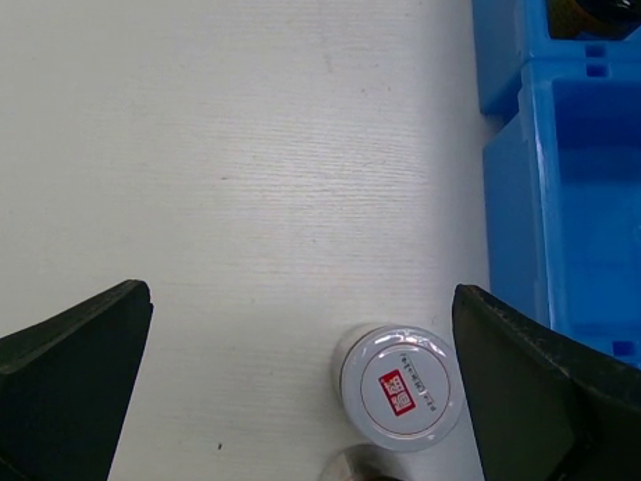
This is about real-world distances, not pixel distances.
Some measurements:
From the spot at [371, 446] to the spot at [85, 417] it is 274 mm.
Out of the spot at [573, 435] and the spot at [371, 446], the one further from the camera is the spot at [371, 446].
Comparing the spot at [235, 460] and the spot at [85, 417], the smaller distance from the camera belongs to the spot at [85, 417].
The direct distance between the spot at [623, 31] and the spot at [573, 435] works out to 301 mm.
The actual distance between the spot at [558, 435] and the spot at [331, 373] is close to 287 mm.
